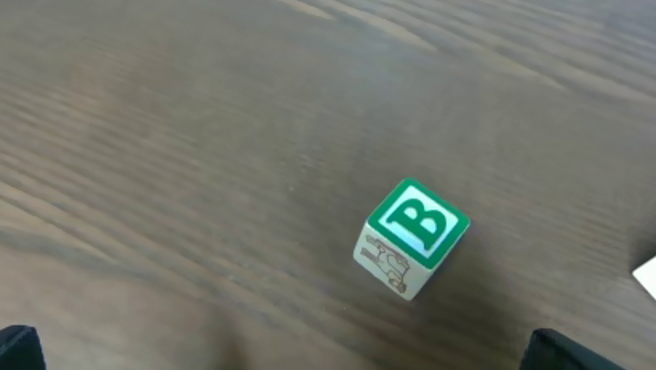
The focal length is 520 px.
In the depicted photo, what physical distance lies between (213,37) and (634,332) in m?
0.24

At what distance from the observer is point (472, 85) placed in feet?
0.94

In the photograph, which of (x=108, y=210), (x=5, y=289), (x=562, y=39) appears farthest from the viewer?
(x=562, y=39)

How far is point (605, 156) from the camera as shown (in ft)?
0.89

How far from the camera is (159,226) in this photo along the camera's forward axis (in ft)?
0.71

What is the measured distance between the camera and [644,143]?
279 mm

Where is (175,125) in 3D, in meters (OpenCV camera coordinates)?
(-0.074, -0.029, 0.245)

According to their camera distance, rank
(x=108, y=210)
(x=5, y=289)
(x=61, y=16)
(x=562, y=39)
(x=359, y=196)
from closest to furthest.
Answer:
(x=5, y=289) < (x=108, y=210) < (x=359, y=196) < (x=61, y=16) < (x=562, y=39)

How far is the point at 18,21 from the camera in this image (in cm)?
27.0

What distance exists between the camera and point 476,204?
24.4cm

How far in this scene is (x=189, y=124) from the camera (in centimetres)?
24.7

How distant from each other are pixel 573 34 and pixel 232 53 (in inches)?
8.01

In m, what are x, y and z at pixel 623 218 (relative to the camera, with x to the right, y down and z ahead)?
(0.134, 0.015, 0.251)

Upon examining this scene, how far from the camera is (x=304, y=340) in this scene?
199mm

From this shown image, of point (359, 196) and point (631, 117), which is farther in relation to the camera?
point (631, 117)

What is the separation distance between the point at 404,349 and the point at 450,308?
0.03 metres

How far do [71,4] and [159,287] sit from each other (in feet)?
0.60

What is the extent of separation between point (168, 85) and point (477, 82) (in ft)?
0.54

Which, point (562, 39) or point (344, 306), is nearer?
point (344, 306)

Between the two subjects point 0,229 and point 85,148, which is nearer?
point 0,229

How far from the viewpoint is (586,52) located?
314 millimetres

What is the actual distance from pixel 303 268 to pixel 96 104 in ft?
0.43

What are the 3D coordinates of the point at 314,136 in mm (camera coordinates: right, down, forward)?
(-7, -23, 253)
